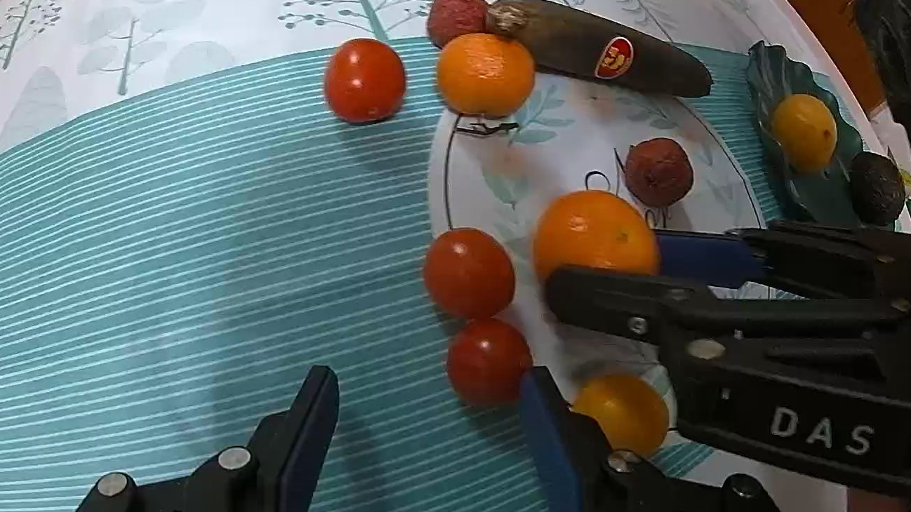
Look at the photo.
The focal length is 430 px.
Q1. Before I pick it up, is the tomato wider than 5 cm?
A1. no

Q2. Give the depth of the tomato relative to the camera. Answer in centimetres. Tell me briefly.
A2. The tomato appears at a camera distance of 12.2 cm.

